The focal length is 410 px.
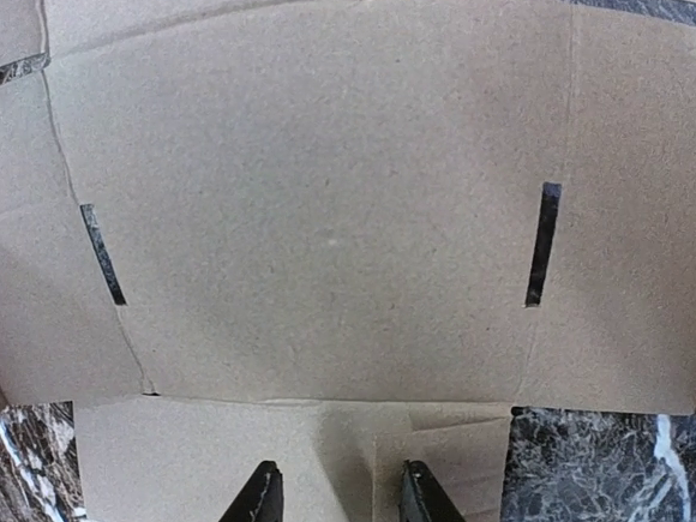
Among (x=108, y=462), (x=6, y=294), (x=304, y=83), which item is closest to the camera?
(x=304, y=83)

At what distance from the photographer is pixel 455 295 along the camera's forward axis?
91mm

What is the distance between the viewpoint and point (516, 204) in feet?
0.260

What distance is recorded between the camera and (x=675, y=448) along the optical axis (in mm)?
96

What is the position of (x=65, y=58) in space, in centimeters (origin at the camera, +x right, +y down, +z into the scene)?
(-6.2, -4.5, 6.9)

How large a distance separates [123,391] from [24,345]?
3.8 cm

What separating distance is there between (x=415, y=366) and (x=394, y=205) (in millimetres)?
45

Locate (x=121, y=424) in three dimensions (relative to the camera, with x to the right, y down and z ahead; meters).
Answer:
(-0.080, 0.057, 0.122)

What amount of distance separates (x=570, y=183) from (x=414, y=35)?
43mm

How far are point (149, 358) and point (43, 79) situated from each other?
0.083m

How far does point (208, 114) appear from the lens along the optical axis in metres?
0.074

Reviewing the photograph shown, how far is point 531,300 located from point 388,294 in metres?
0.034

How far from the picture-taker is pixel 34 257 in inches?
3.57

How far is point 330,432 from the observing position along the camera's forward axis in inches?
4.43

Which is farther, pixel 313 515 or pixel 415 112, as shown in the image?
pixel 313 515

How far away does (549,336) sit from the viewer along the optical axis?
93 millimetres

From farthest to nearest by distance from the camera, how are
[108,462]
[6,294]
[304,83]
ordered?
[108,462], [6,294], [304,83]

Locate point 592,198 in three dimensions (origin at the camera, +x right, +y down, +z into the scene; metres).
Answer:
(0.052, -0.013, 0.076)

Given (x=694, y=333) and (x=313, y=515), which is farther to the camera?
(x=313, y=515)

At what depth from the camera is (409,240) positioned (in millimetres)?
86

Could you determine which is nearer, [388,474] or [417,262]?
[417,262]

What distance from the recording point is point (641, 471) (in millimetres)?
97

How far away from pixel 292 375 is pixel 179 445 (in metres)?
0.051
